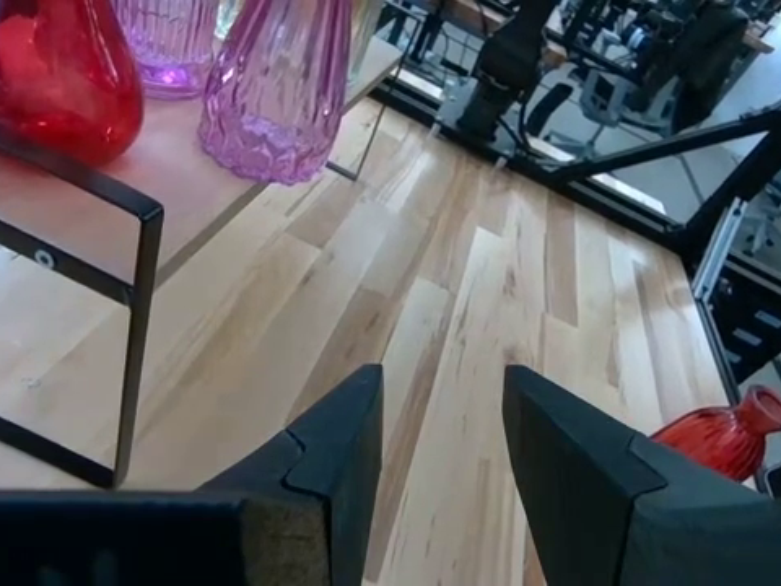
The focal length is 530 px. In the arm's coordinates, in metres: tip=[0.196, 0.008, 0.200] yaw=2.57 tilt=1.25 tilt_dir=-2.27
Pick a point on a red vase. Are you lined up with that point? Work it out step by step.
Red vase: at (718, 433)
Going straight down, the gripper lands: below the picture
Error right in the picture ≈ 0.303 m
Error up in the picture ≈ 0.167 m
Picture right, in the arm's axes = (cos(yaw), sin(yaw)) = (cos(2.57), sin(2.57)) = (-0.841, 0.541)
Picture up, in the arm's axes = (-sin(yaw), cos(yaw)) = (-0.541, -0.841)
Move = error right * picture right + error up * picture up = 0.303 * (-0.841, 0.541) + 0.167 * (-0.541, -0.841) = (-0.345, 0.023) m
Target = tip + move = (0.196, 0.008) + (-0.345, 0.023) = (-0.149, 0.031) m
Length of the move = sqrt((-0.345)^2 + 0.023^2) = 0.346 m
Lined up (within 0.02 m)? 0.346 >= 0.02, so no
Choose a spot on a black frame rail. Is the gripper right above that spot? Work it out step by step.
Black frame rail: at (132, 293)
Going straight down, the gripper lands: below the picture
Error right in the picture ≈ -0.087 m
Error up in the picture ≈ 0.074 m
Picture right, in the arm's axes = (cos(yaw), sin(yaw)) = (cos(2.57), sin(2.57)) = (-0.841, 0.541)
Picture up, in the arm's axes = (-sin(yaw), cos(yaw)) = (-0.541, -0.841)
Move = error right * picture right + error up * picture up = -0.087 * (-0.841, 0.541) + 0.074 * (-0.541, -0.841) = (0.033, -0.109) m
Target = tip + move = (0.196, 0.008) + (0.033, -0.109) = (0.229, -0.101) m
Length of the move = sqrt(0.033^2 + (-0.109)^2) = 0.114 m
Lined up (within 0.02 m)? 0.114 >= 0.02, so no
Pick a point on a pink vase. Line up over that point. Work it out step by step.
Pink vase: at (274, 98)
Going straight down, the gripper lands: below the picture
Error right in the picture ≈ -0.068 m
Error up in the picture ≈ 0.196 m
Picture right, in the arm's axes = (cos(yaw), sin(yaw)) = (cos(2.57), sin(2.57)) = (-0.841, 0.541)
Picture up, in the arm's axes = (-sin(yaw), cos(yaw)) = (-0.541, -0.841)
Move = error right * picture right + error up * picture up = -0.068 * (-0.841, 0.541) + 0.196 * (-0.541, -0.841) = (-0.049, -0.202) m
Target = tip + move = (0.196, 0.008) + (-0.049, -0.202) = (0.147, -0.194) m
Length of the move = sqrt((-0.049)^2 + (-0.202)^2) = 0.208 m
Already lined up (within 0.02 m)? 0.208 >= 0.02, so no
